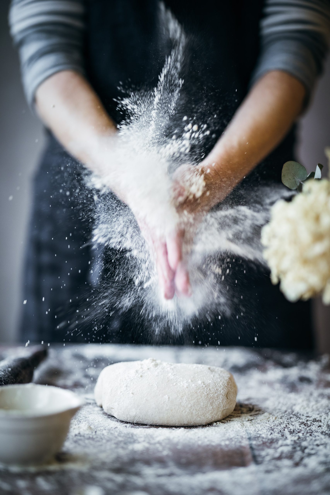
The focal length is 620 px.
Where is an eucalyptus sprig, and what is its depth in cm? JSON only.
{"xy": [298, 174], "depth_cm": 81.2}
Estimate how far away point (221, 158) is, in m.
0.99
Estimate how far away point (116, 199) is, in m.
0.96
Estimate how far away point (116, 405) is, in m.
0.82
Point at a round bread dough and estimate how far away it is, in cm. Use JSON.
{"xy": [166, 392], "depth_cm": 81.5}
